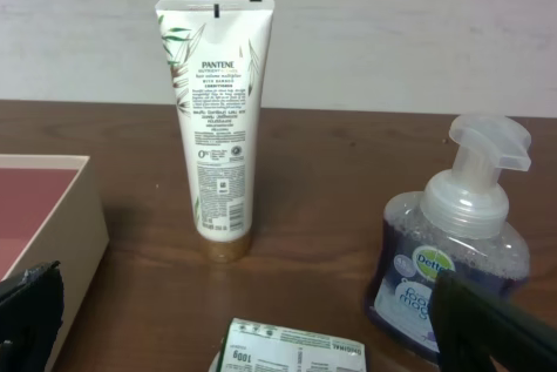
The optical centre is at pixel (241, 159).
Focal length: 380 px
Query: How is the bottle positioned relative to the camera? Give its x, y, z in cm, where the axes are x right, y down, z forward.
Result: (11.6, 4.1, 21.1)
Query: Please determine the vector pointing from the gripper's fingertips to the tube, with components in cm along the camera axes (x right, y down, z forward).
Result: (-1.7, -11.6, 14.8)
